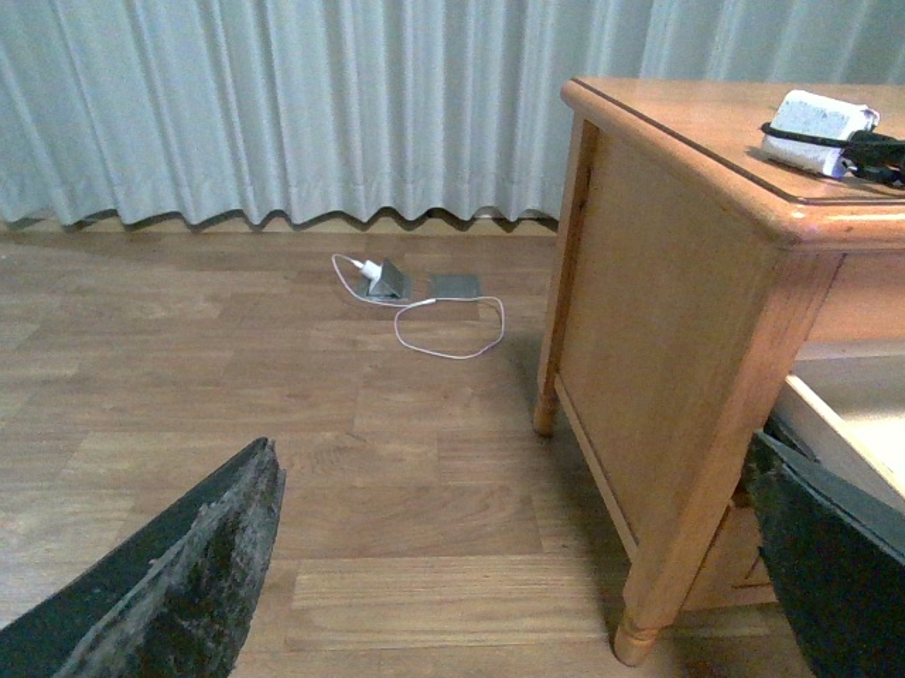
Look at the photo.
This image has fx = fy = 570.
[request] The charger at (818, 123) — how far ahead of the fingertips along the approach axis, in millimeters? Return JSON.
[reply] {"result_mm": 263}
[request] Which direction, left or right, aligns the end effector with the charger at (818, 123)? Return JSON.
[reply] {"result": "right"}
